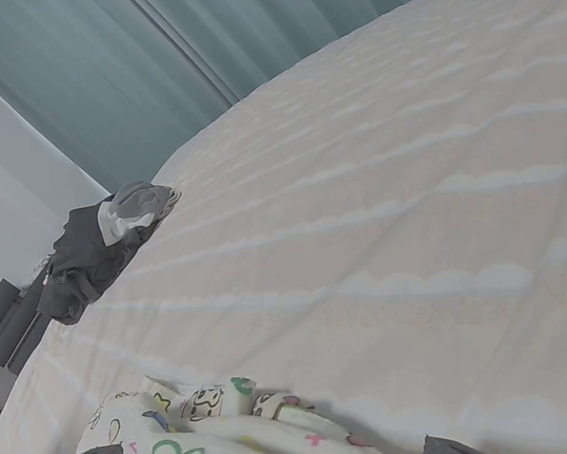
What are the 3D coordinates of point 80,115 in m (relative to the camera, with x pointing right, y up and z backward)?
(-1.426, 0.851, -2.023)

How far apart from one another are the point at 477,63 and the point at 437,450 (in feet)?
1.264

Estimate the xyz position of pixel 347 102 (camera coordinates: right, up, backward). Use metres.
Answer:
(0.096, 0.190, -0.478)

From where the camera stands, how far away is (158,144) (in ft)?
6.739

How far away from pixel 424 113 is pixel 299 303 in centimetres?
22.8

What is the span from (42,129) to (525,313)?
3.101 m

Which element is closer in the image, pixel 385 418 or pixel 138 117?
pixel 385 418

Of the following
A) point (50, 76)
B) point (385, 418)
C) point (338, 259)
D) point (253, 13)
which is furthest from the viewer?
point (50, 76)

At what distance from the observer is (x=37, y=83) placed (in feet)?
6.142

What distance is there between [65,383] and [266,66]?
149.7 centimetres

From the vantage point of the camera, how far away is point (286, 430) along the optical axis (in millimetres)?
107

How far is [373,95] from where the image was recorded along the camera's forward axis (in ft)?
1.417

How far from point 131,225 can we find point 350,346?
655 mm

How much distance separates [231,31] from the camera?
1391 millimetres

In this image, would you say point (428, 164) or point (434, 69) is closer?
point (428, 164)

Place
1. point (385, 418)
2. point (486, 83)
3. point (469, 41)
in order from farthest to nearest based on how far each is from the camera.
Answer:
point (469, 41), point (486, 83), point (385, 418)

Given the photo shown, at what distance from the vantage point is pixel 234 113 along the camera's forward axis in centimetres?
114.9

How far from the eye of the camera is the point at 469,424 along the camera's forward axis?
10.2 centimetres

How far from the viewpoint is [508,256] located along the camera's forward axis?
5.78 inches

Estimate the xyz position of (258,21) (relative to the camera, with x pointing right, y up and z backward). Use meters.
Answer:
(-0.101, 0.916, -1.325)

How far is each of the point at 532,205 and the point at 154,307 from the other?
41.2 cm

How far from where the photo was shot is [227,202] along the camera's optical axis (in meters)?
0.493

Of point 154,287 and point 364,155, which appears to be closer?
point 364,155
